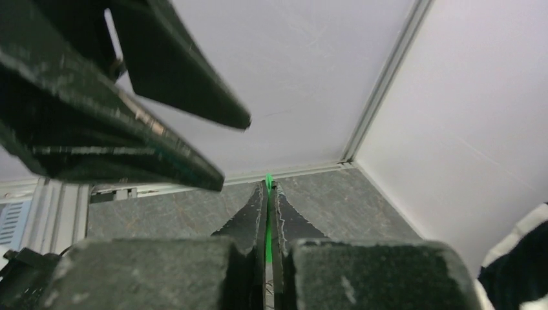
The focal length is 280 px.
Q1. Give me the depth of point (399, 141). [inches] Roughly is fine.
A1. 30 inches.

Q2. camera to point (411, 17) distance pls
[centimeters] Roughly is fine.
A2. 66 centimeters.

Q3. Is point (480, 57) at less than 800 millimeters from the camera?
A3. Yes.

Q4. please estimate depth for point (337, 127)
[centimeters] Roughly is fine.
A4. 82 centimeters.

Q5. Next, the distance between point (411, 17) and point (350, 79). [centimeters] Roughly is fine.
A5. 20 centimeters.

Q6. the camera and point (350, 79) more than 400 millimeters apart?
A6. Yes.

